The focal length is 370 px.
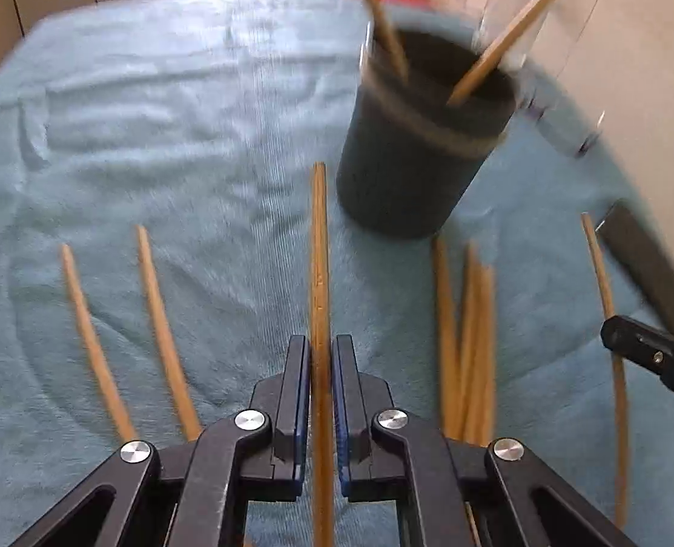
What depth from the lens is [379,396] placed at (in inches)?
3.64

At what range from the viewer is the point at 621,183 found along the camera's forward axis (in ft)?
1.021

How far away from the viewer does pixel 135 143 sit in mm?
216

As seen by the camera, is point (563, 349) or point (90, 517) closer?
point (90, 517)

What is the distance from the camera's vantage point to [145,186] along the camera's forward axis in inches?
7.90

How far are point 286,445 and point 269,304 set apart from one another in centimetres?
11.2

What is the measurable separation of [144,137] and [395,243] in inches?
7.21

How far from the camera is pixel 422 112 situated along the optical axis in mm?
139

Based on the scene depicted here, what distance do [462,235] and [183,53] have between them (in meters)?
0.287

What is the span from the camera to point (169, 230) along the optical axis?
191 mm

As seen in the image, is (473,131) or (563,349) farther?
(563,349)

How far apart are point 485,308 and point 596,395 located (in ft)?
0.335

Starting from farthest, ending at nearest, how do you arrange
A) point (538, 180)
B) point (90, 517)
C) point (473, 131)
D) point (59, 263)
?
1. point (538, 180)
2. point (59, 263)
3. point (473, 131)
4. point (90, 517)

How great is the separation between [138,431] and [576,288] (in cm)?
27.9

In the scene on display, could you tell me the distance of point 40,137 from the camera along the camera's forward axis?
205mm

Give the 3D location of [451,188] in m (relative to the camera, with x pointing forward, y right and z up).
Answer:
(0.179, 0.058, 0.042)

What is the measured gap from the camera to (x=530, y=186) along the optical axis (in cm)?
26.8

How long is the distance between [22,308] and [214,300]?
113mm

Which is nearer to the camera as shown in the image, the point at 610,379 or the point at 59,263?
the point at 59,263

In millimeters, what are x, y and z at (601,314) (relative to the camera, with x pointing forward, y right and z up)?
(219, 192, -33)

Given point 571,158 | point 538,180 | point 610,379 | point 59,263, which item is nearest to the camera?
point 59,263

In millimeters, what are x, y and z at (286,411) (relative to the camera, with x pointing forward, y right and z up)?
(84, -12, -33)

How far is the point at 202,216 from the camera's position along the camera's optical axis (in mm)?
199
